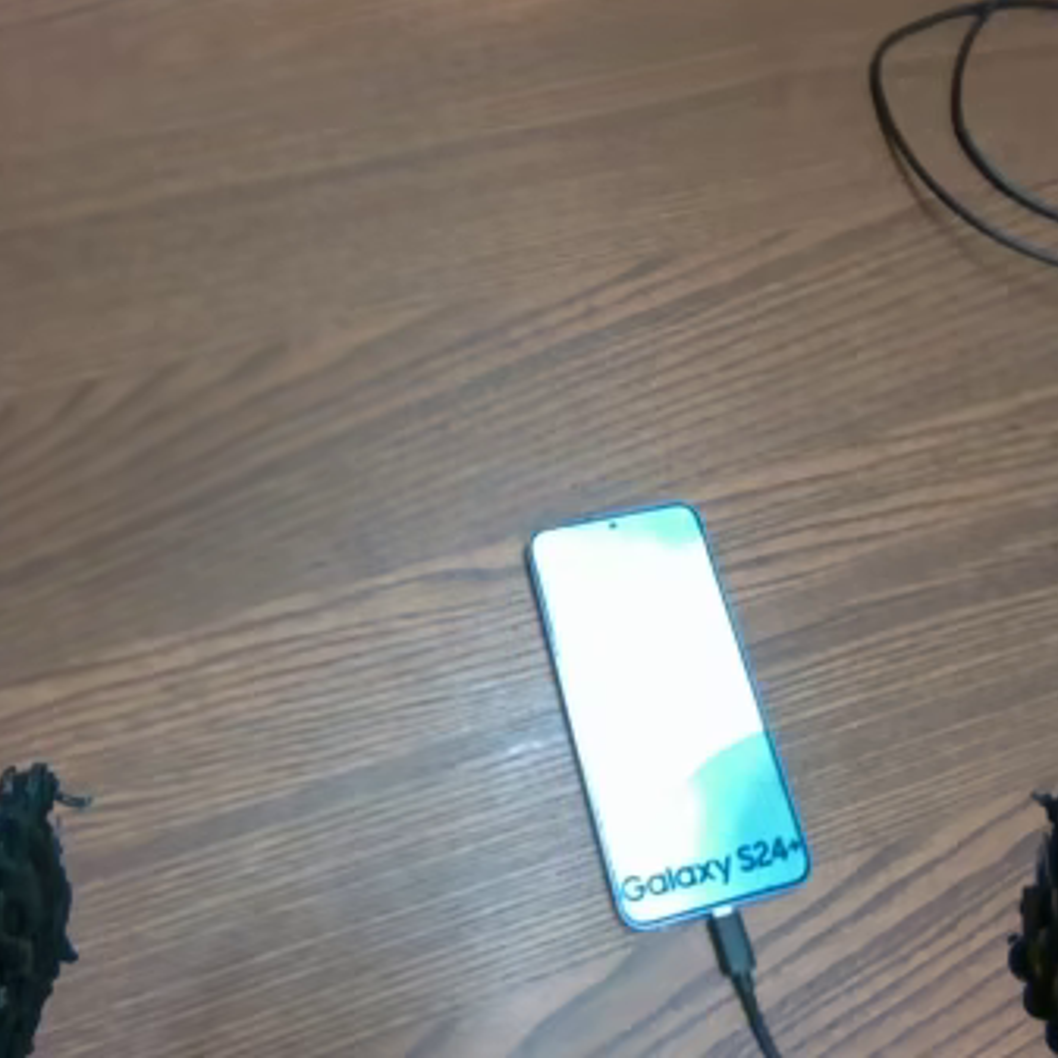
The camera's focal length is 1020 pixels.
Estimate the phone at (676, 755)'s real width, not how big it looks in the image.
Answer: 7 cm.
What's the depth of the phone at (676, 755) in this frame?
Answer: 39 cm.
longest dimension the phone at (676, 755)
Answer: 16 cm.
